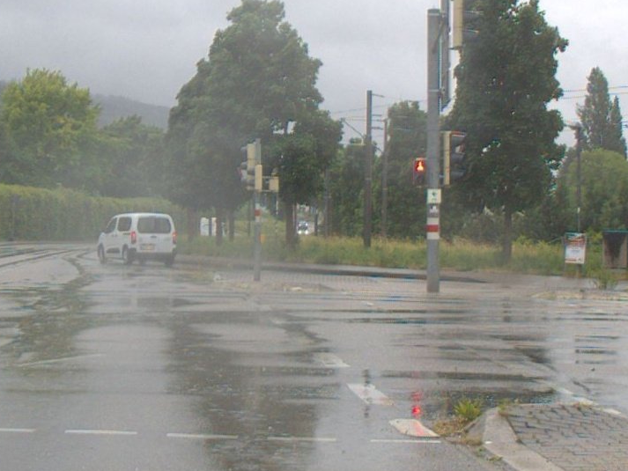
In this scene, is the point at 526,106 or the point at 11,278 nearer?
the point at 11,278

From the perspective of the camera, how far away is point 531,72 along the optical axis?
45708 millimetres

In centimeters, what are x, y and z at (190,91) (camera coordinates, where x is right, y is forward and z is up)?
(-561, 6441, 626)

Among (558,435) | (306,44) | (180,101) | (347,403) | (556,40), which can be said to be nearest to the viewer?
(558,435)

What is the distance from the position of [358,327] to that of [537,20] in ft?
88.7

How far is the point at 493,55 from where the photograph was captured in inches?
1796

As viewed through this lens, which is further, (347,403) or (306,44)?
(306,44)

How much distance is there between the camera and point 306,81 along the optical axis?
2098 inches

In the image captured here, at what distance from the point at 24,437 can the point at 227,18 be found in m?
46.3

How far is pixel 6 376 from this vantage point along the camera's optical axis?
1297 cm

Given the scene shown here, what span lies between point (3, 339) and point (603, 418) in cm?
883

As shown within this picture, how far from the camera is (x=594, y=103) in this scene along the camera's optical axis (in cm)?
822

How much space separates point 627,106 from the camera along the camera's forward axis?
26.2ft

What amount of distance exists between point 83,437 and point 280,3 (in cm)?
4613

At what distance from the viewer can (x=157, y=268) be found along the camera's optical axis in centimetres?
4984

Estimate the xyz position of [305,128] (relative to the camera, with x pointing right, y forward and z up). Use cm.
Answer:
(-35, 5585, 401)

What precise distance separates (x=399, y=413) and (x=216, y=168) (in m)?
43.1

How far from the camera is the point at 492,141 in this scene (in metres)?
47.5

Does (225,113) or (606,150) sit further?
(225,113)

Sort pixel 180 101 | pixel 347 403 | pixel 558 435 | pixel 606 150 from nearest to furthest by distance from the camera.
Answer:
pixel 606 150
pixel 558 435
pixel 347 403
pixel 180 101

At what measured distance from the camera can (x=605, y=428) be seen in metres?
10.5

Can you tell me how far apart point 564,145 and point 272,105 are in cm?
1096

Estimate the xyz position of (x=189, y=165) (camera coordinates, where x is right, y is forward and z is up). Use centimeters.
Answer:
(-559, 6362, 296)
